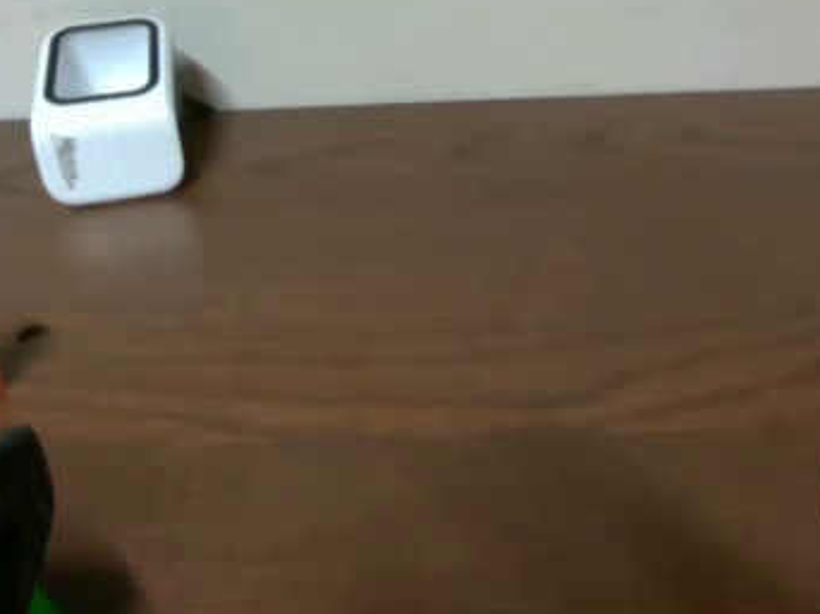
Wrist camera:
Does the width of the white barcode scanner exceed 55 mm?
Yes

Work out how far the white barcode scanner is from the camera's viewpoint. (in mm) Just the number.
498

